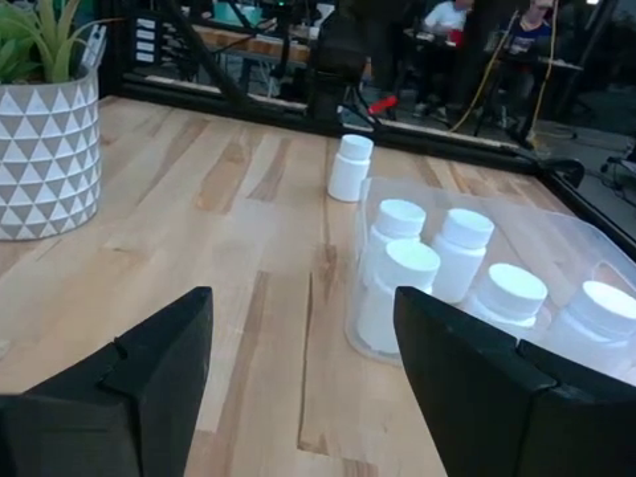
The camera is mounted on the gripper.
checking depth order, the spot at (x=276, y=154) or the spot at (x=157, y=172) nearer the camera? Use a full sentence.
The spot at (x=276, y=154) and the spot at (x=157, y=172) differ in depth, and the closer of them is the spot at (x=157, y=172).
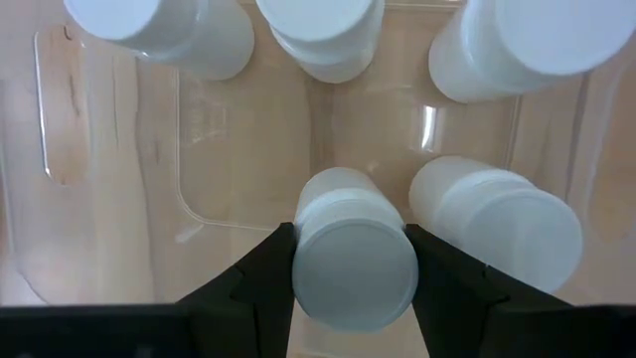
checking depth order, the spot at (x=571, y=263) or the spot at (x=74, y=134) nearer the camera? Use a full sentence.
The spot at (x=571, y=263) and the spot at (x=74, y=134) differ in depth, and the closer of them is the spot at (x=571, y=263).
